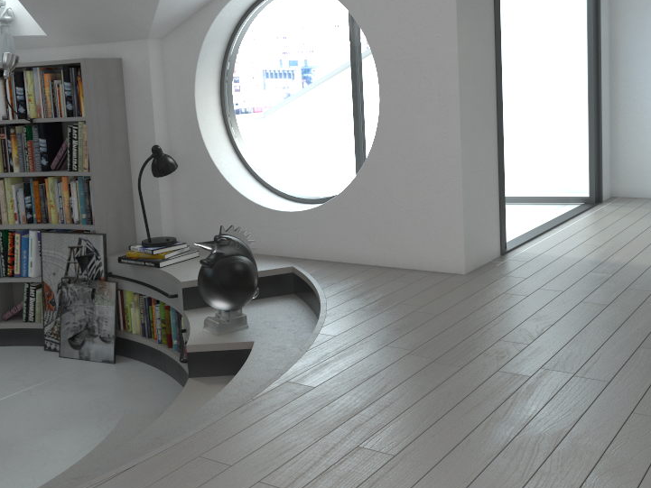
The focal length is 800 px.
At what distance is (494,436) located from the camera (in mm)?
2523

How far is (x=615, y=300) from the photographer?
3870 millimetres

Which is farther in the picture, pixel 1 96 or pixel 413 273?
pixel 1 96

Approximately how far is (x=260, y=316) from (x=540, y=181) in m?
24.7

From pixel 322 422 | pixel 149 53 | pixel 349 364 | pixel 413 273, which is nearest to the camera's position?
pixel 322 422

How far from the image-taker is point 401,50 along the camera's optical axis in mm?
4473

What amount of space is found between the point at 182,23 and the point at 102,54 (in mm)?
708

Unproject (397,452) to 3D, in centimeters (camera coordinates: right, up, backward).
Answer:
(22, -62, -245)

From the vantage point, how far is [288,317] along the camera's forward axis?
14.8 feet

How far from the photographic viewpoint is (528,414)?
2664mm

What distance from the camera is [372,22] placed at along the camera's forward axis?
454cm

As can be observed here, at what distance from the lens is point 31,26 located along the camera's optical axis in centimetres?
567

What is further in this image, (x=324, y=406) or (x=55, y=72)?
(x=55, y=72)

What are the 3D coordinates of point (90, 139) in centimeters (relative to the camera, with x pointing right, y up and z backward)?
(-160, 71, -540)

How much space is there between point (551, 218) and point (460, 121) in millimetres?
2027

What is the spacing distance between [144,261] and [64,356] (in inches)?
41.7

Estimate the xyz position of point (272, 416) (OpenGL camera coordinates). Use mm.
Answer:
(-180, -580, -2760)

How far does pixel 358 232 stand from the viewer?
4878mm

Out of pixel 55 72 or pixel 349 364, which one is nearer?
pixel 349 364

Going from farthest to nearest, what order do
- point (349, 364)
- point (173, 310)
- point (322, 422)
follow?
point (173, 310) > point (349, 364) > point (322, 422)

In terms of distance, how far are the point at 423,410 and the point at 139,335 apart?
10.4ft

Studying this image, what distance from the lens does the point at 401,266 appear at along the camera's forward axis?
15.6ft

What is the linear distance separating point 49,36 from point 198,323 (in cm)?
261
